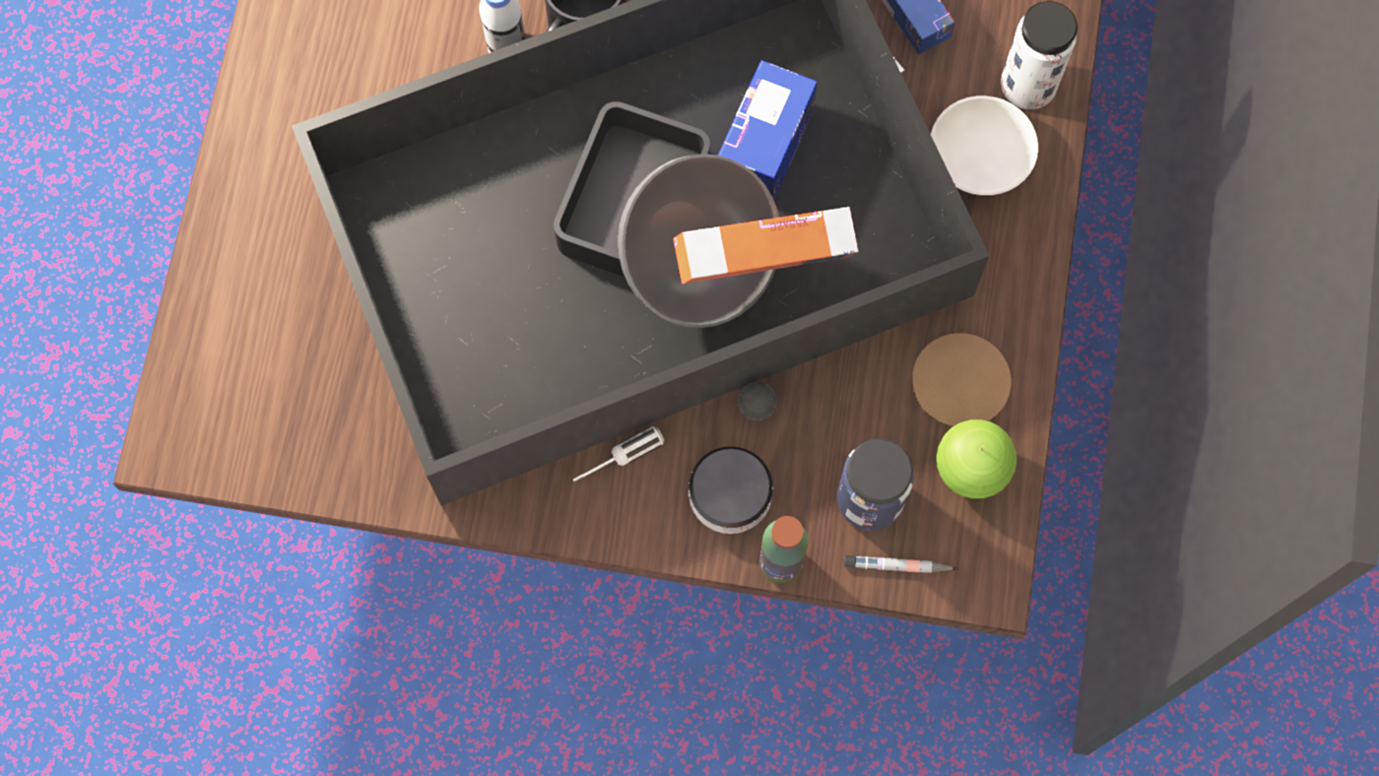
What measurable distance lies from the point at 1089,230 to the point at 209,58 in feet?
4.249

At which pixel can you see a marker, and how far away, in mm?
(894, 564), 2061 mm

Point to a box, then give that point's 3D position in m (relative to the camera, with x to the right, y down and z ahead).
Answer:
(770,123), at (0.085, -0.276, 2.128)

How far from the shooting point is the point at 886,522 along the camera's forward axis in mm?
2055

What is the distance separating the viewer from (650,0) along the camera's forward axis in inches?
83.72

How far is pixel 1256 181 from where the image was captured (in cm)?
210.0

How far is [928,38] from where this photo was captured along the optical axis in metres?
2.212

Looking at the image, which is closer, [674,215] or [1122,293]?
[674,215]

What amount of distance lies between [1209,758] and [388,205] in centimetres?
130.7

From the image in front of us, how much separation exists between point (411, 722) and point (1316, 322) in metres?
1.389

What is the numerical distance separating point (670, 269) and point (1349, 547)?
0.803 m

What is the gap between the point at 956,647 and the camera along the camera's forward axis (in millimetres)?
2717

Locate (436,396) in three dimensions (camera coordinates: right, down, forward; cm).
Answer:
(-26.3, 0.9, 212.2)

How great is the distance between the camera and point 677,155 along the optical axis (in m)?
2.199

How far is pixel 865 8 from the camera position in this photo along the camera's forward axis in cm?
212.3

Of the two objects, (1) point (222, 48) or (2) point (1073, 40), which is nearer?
(2) point (1073, 40)

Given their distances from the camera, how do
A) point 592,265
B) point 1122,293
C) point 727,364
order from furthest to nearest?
1. point 1122,293
2. point 592,265
3. point 727,364

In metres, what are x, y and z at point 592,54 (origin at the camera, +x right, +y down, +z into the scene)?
(-0.104, -0.356, 2.179)

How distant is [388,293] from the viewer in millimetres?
2156
